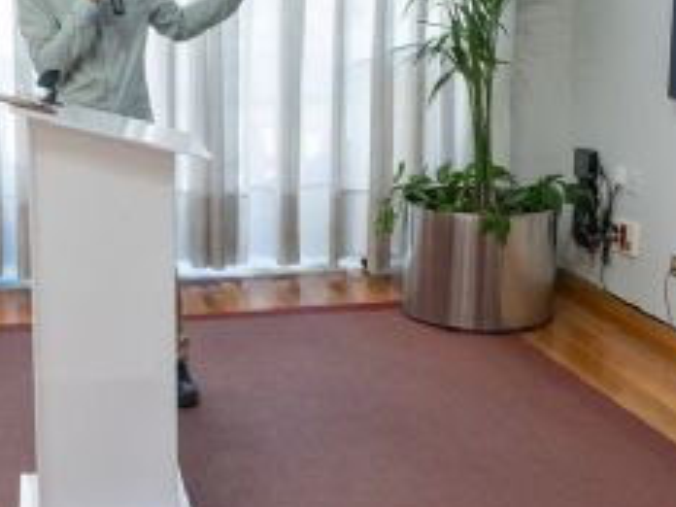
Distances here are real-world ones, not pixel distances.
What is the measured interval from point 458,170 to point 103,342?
2468 millimetres

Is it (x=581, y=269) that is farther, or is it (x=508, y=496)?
(x=581, y=269)

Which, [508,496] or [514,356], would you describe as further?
[514,356]

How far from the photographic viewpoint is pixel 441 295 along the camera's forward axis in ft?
15.0

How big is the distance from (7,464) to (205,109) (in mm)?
1942

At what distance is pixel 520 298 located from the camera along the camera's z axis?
14.9 feet

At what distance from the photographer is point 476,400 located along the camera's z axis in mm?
3855

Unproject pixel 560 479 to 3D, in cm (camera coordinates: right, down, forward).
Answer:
(58, 58, 331)

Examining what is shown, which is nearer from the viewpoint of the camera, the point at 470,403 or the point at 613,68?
the point at 470,403

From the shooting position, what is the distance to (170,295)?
271 centimetres

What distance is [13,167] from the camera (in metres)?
4.73

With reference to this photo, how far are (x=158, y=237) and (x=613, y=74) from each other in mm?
2457

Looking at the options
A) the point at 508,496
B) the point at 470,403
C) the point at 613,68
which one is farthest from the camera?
the point at 613,68

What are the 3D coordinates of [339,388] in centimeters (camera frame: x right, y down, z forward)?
(0, 42, 393)

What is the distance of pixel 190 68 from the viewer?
15.8 feet

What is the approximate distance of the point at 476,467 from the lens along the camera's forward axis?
3.37 m

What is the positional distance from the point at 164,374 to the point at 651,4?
7.89 ft

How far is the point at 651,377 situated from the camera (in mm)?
4074

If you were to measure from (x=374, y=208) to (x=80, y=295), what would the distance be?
8.54 feet

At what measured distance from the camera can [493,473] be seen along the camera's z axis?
3333 millimetres

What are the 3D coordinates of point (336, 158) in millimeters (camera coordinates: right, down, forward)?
(-10, -389, 5068)

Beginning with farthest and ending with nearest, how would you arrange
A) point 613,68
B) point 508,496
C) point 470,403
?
point 613,68 → point 470,403 → point 508,496

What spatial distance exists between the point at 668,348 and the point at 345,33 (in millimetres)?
1742
